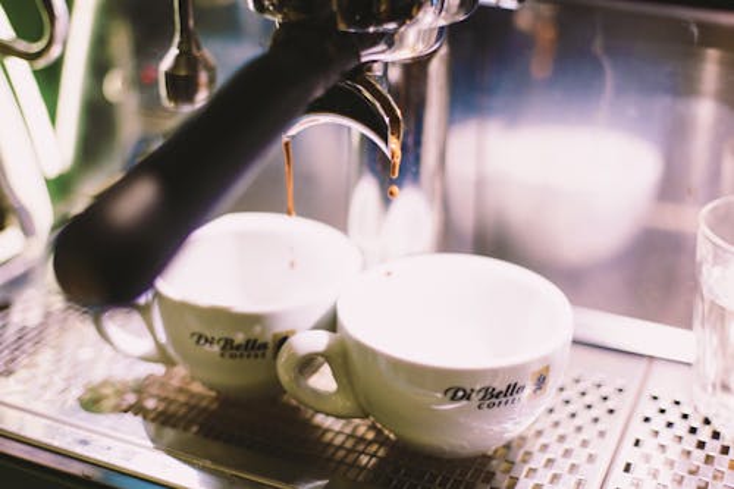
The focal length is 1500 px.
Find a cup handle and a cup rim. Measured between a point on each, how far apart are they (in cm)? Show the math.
Cup handle: at (333, 360), depth: about 58.5 cm
Cup rim: at (492, 361), depth: about 55.4 cm
Gap in the image plane: about 5.9 cm
Depth gap = 58.5 - 55.4 = 3.1 cm
Distance = sqrt(gap in the image plane^2 + depth gap^2) = sqrt(5.9^2 + 3.1^2) = 6.7 cm
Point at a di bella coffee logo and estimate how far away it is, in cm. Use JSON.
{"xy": [501, 392], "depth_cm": 55.9}
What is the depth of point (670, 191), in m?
0.699
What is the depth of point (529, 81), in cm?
71.5
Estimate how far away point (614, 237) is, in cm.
72.2
